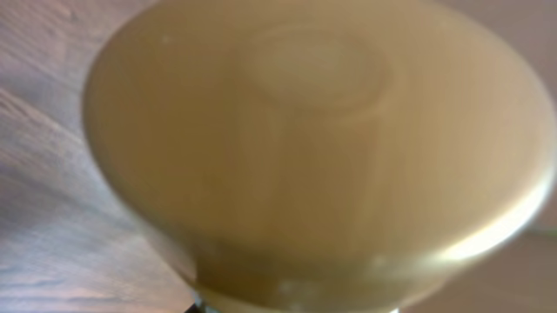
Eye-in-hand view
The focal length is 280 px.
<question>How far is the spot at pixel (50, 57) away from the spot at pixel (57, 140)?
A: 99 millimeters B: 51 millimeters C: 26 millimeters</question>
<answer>A</answer>
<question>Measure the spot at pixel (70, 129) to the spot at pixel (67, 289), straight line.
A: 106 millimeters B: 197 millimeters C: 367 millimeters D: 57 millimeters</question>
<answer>B</answer>
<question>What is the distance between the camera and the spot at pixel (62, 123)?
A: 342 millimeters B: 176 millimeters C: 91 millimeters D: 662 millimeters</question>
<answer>A</answer>
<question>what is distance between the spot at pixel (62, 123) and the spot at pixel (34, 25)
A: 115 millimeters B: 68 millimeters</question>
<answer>A</answer>
